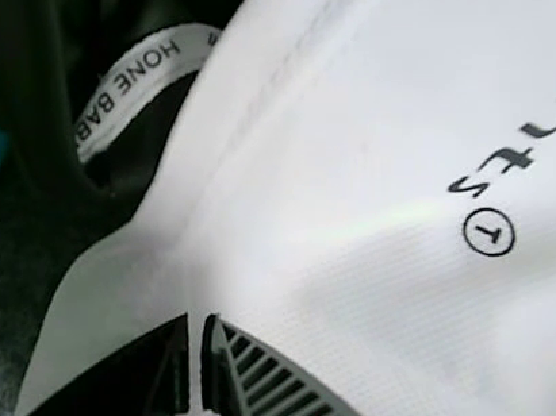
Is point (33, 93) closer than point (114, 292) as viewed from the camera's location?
Yes

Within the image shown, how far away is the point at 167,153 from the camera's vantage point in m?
0.11

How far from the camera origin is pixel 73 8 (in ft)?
0.38

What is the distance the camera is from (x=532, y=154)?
147 millimetres

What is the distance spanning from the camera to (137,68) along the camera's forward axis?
0.348 ft

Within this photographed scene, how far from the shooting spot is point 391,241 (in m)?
0.14

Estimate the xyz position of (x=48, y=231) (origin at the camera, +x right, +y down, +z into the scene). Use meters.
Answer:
(-0.053, 0.005, 0.136)

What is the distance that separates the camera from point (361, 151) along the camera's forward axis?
13.8 cm

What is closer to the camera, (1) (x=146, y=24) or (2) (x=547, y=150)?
(1) (x=146, y=24)

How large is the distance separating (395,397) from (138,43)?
0.314 feet

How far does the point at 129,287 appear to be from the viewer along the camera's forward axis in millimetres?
130

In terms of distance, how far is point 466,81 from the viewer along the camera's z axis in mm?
140

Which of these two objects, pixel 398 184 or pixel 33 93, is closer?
pixel 33 93

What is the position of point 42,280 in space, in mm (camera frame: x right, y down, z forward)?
(-54, 16, 134)

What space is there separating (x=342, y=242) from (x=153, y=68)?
0.197 feet

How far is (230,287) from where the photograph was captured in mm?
135

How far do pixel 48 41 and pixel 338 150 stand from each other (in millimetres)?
66

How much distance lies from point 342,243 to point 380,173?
1.8 cm

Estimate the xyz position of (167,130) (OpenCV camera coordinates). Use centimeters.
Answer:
(-1.9, -1.4, 10.6)
